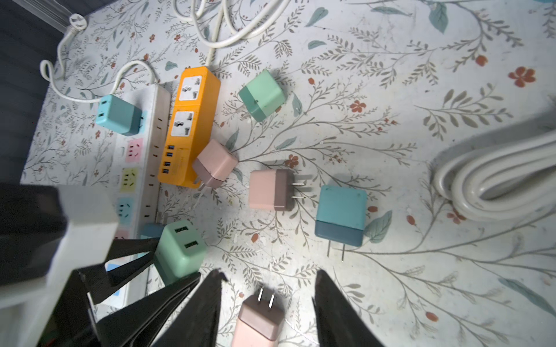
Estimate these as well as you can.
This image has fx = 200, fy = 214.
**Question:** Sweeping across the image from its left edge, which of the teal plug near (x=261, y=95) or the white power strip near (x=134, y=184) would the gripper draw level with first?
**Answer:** the white power strip

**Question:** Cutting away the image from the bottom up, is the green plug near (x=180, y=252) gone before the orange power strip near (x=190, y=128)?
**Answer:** yes

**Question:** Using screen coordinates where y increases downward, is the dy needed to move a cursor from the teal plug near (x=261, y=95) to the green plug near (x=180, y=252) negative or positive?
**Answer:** positive

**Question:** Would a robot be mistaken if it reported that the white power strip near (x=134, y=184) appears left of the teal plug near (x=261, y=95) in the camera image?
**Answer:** no

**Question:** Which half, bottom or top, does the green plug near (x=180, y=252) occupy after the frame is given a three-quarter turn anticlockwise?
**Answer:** top

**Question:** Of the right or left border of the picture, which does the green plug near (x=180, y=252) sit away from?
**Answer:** right

